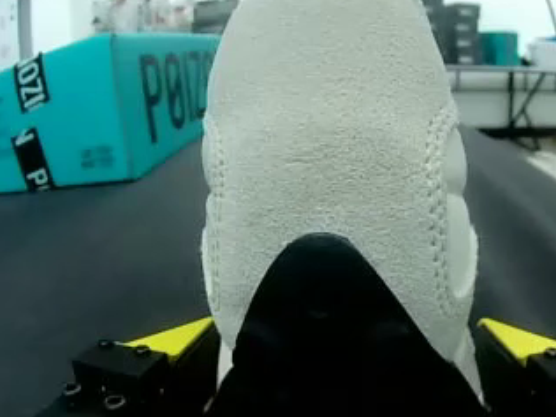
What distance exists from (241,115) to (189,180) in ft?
0.978

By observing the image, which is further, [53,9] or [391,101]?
[53,9]

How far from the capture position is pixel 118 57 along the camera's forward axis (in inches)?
13.36

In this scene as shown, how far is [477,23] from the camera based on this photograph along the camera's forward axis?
7.397ft

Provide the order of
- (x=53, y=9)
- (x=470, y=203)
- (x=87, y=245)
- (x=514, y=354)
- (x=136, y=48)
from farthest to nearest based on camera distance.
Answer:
(x=53, y=9)
(x=136, y=48)
(x=87, y=245)
(x=470, y=203)
(x=514, y=354)

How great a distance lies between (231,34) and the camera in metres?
0.078

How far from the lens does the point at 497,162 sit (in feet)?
0.991

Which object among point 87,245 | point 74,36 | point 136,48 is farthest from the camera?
point 74,36

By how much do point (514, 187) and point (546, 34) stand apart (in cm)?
339.1

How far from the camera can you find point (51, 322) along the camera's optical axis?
16.8cm

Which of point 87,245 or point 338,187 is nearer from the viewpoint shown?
point 338,187

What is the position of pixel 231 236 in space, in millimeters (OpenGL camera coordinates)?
(-10, -6, -80)

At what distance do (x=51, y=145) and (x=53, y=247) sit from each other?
0.610 ft

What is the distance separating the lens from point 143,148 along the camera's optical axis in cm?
39.8

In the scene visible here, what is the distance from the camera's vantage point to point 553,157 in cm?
236.0

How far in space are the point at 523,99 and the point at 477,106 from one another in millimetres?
483

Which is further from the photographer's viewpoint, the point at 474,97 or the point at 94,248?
the point at 474,97

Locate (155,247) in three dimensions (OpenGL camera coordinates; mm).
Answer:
(-82, -26, -238)

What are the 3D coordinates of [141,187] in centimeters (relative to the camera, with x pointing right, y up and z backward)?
(-14.0, 2.0, -36.2)

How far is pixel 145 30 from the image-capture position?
3023 millimetres

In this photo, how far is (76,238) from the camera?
26.6cm

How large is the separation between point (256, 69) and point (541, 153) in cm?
320.6

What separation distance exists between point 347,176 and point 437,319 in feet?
0.119
